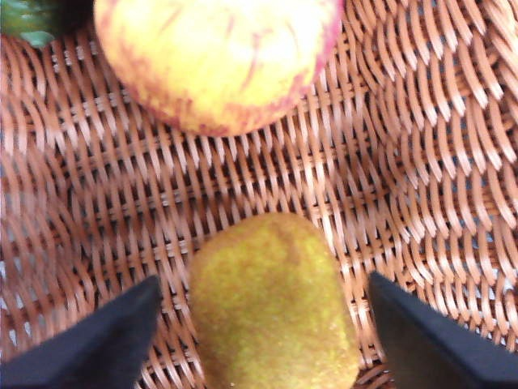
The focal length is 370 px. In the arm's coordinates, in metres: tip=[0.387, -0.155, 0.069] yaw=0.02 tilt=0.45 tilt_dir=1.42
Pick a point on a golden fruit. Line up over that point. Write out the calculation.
Golden fruit: at (272, 299)
Spot straight below the gripper: (268, 283)
Offset right in the image ≈ 0.000 m
Offset up in the image ≈ -0.002 m
Image right, in the arm's axes = (cos(yaw), sin(yaw)) = (cos(0.02), sin(0.02)) = (1.000, 0.020)
Image up, in the arm's axes = (-sin(yaw), cos(yaw)) = (-0.020, 1.000)
Move = offset right · image right + offset up · image up = 0.000 · (1.000, 0.020) + (-0.002) · (-0.020, 1.000) = (0.000, -0.002) m
Target = tip + move = (0.387, -0.155) + (0.000, -0.002) = (0.387, -0.157) m
Distance to move = √(0.000² + (-0.002)²) = 0.002 m
Lined up before the move (within 0.02 m)? 0.002 < 0.02, so yes
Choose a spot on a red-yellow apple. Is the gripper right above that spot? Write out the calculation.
Red-yellow apple: at (219, 57)
Spot straight below the gripper: (268, 283)
Offset right in the image ≈ -0.015 m
Offset up in the image ≈ 0.059 m
Image right, in the arm's axes = (cos(yaw), sin(yaw)) = (cos(0.02), sin(0.02)) = (1.000, 0.020)
Image up, in the arm's axes = (-sin(yaw), cos(yaw)) = (-0.020, 1.000)
Move = offset right · image right + offset up · image up = -0.015 · (1.000, 0.020) + 0.059 · (-0.020, 1.000) = (-0.016, 0.059) m
Target = tip + move = (0.387, -0.155) + (-0.016, 0.059) = (0.371, -0.096) m
Distance to move = √((-0.016)² + 0.059²) = 0.061 m
Lined up (within 0.02 m)? 0.061 ≥ 0.02, so no
